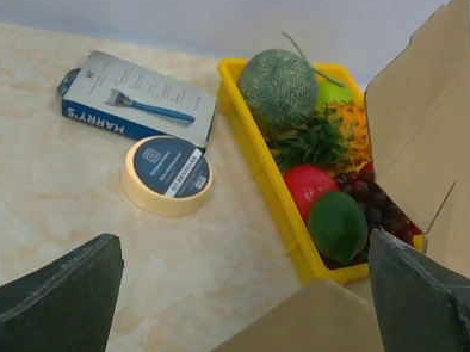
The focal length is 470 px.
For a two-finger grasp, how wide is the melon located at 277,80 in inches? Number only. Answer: 4.3
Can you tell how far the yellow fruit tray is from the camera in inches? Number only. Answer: 20.7
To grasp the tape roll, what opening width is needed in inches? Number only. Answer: 4.1
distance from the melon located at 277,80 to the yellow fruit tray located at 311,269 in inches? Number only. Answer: 10.4
